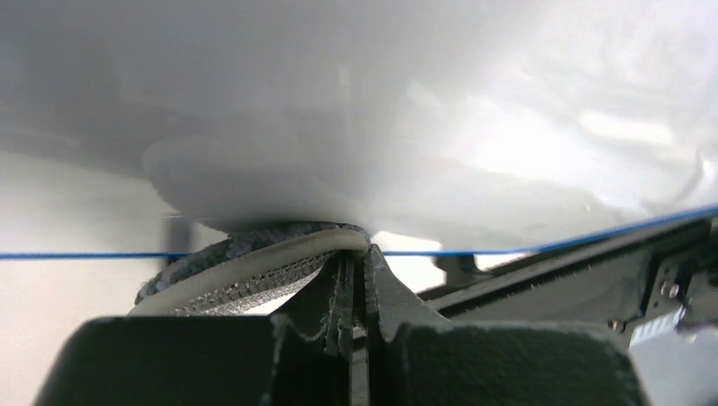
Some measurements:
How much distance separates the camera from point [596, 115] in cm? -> 20.7
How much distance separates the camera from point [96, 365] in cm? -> 3.0
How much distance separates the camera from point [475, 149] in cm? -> 19.5
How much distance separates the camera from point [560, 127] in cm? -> 20.4
